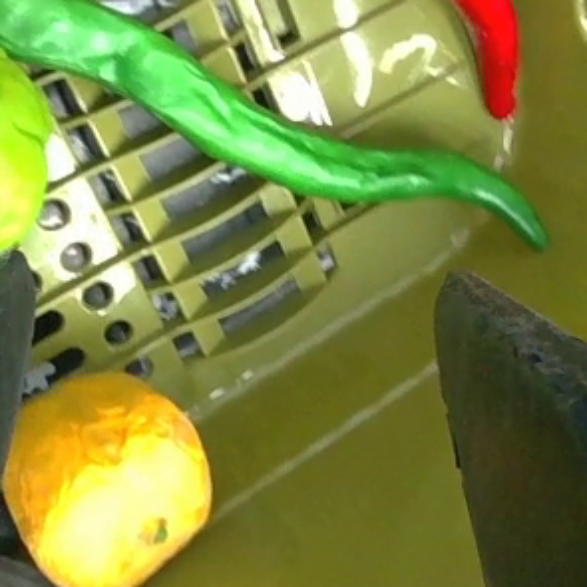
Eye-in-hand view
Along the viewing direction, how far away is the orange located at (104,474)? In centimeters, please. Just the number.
22.9
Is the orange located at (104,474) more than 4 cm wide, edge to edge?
yes
